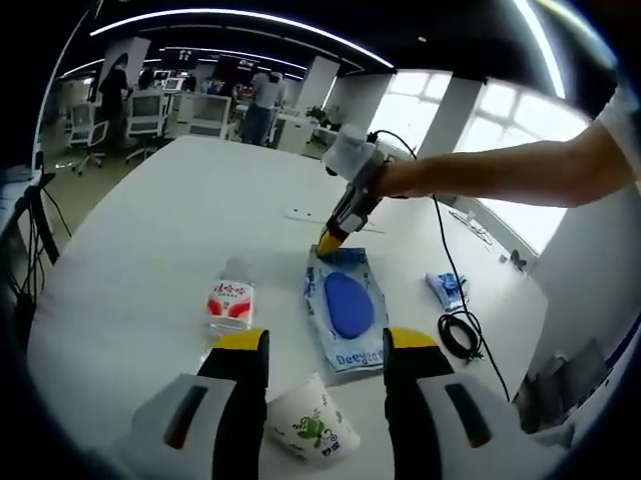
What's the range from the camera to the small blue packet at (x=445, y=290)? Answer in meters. 0.408
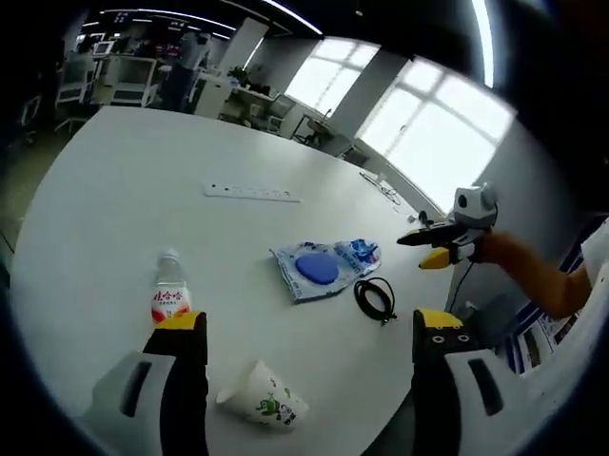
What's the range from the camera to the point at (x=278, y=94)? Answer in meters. 2.895
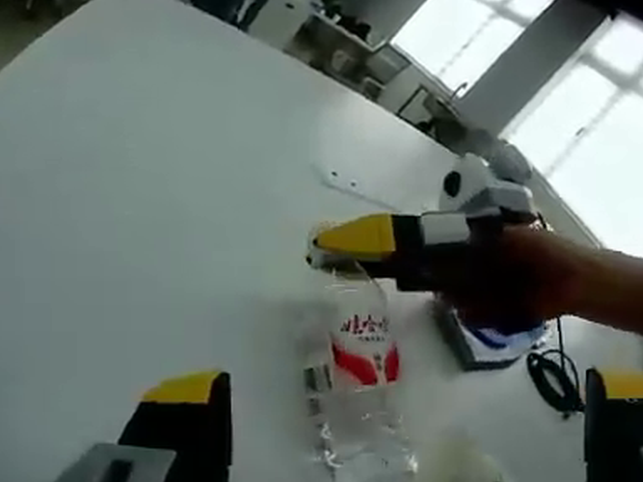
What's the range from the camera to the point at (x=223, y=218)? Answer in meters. 0.311
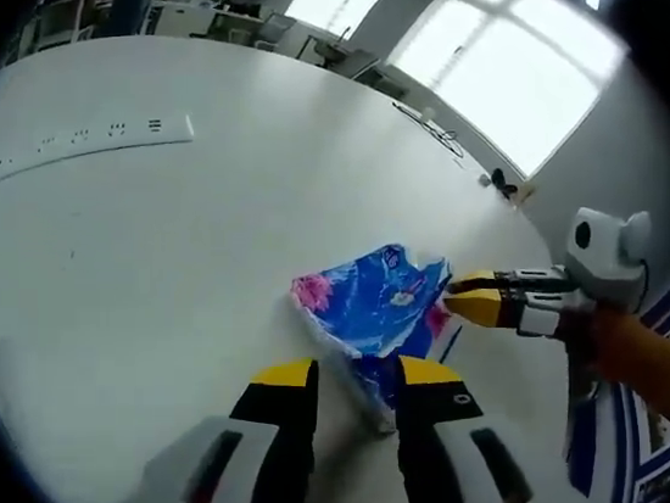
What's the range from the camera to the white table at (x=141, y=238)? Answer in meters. 0.124
